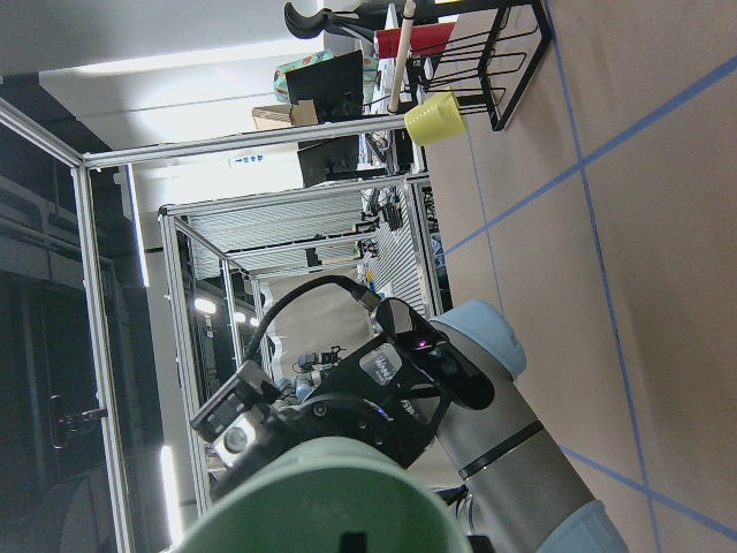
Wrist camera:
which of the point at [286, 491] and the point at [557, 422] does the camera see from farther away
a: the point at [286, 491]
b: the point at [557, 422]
b
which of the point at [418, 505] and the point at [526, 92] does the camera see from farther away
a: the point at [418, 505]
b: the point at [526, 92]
b
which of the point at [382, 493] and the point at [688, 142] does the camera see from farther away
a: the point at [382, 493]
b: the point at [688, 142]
b
